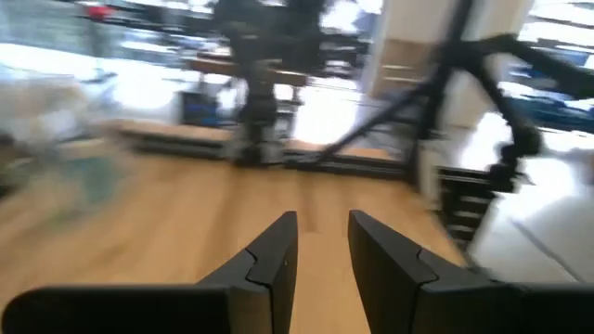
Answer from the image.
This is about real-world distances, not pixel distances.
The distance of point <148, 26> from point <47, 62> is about 148.1 cm.
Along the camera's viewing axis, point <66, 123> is 42.0 cm out.
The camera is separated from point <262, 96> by 59.0 cm.
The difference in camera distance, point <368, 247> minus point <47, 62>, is -375.9 cm.
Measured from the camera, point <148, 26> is 362.8 cm away.
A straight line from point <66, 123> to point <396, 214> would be 55.6 cm long.
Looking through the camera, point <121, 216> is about 45.7 cm away.
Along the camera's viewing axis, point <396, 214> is 56.9 cm out.
